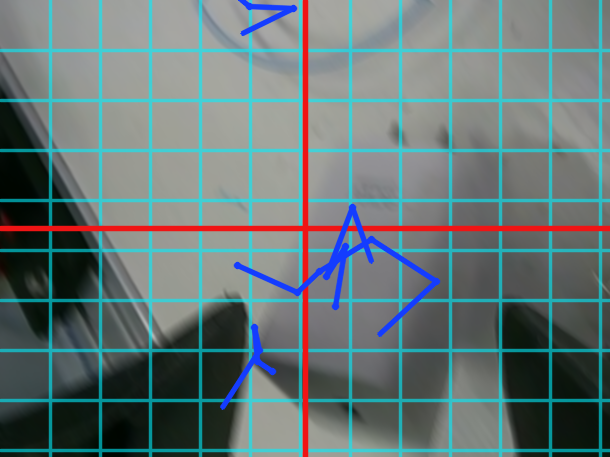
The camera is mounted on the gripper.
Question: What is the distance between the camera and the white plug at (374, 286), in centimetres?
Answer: approximately 13.5 cm

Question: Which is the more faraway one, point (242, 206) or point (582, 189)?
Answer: point (242, 206)

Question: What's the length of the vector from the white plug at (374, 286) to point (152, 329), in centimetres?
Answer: approximately 19.1 cm

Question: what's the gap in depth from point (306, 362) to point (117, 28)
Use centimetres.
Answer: approximately 16.6 cm

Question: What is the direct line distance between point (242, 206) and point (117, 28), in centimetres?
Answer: approximately 11.1 cm

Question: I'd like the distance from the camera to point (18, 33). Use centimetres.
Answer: approximately 36.8 cm

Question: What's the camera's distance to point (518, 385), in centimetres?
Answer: approximately 12.6 cm

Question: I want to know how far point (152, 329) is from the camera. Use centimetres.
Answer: approximately 30.4 cm

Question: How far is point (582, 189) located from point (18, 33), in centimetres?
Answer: approximately 32.3 cm

